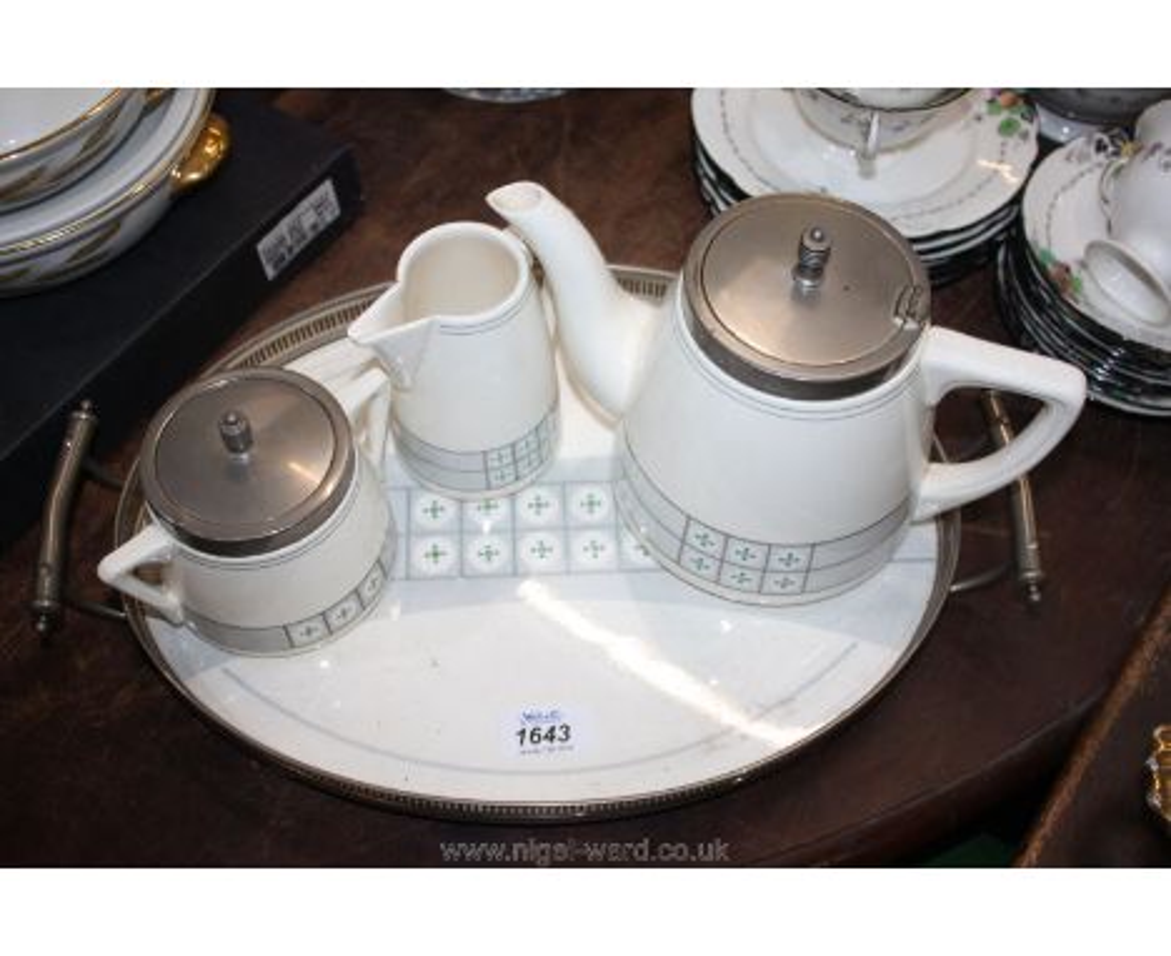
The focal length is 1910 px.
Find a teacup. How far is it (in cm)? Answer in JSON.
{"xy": [874, 116], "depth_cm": 100.4}
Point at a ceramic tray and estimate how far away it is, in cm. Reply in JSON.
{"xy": [546, 646], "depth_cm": 91.6}
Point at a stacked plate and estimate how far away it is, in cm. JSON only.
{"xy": [894, 186], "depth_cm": 103.5}
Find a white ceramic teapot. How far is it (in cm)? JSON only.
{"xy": [779, 394], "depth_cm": 79.0}
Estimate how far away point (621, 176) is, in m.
1.093
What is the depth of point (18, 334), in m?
0.967
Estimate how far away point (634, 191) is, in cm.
108.7
